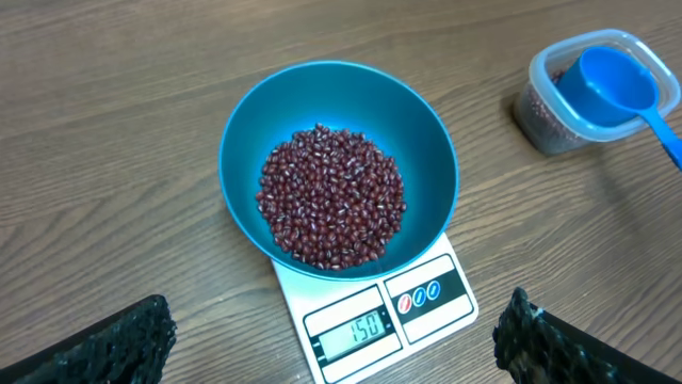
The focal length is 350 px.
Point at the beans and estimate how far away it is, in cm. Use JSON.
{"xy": [331, 196], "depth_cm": 27.4}
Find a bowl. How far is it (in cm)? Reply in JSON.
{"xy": [433, 170], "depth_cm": 27.2}
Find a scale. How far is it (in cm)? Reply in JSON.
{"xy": [427, 293], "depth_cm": 29.6}
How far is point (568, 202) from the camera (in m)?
0.377
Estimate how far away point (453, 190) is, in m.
0.243
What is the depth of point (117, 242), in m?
0.291
